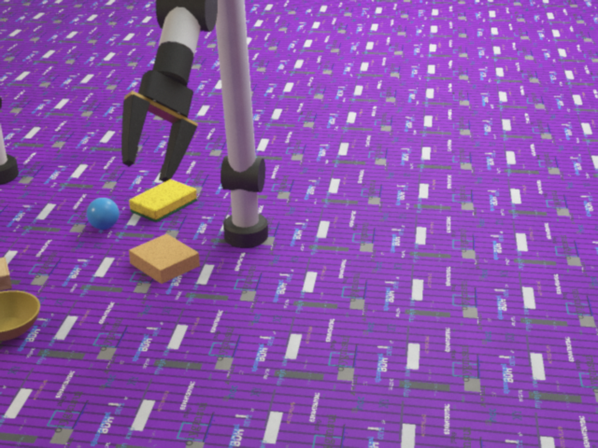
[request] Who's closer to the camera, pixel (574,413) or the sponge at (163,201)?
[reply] Pixel (574,413).
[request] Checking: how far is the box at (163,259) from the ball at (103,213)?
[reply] 0.6 feet.
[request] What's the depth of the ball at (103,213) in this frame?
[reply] 5.2 feet.
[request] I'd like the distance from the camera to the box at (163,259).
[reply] 4.8 feet.
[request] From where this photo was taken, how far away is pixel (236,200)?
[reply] 5.0 feet.
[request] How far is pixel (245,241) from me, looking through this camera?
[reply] 5.1 feet.
